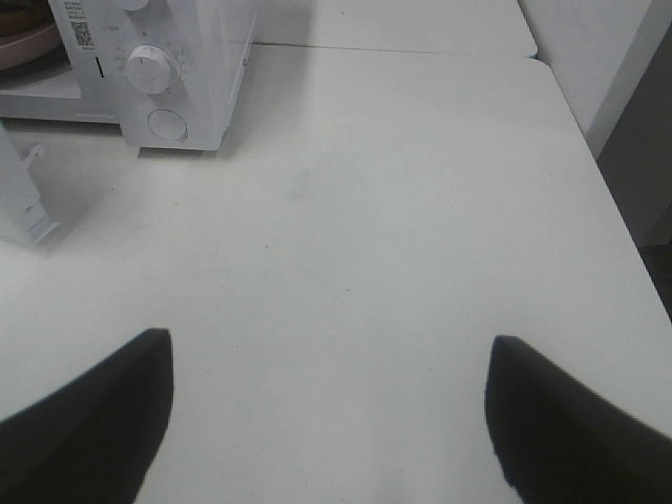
Say the depth of the spot at pixel (x=606, y=107). Reply in plain English.
Its depth is about 0.553 meters.

Check whether the distance from the camera to the pink plate at (x=23, y=43) is below 0.24 meters.
no

What's the spatial distance between the spot at pixel (x=336, y=291) and the pink plate at (x=23, y=43)? Reply in plain English.
It's about 0.395 meters.

Which is the closer of the two, the spot at pixel (x=399, y=93) or the spot at pixel (x=34, y=336)? Reply in plain English.
That would be the spot at pixel (x=34, y=336).

What distance separates the spot at pixel (x=363, y=350) from the camera? Reply in plain English.
Depth: 0.392 meters.

distance from camera to the spot at pixel (x=657, y=369)? Reply in plain English.
Depth: 0.390 meters.

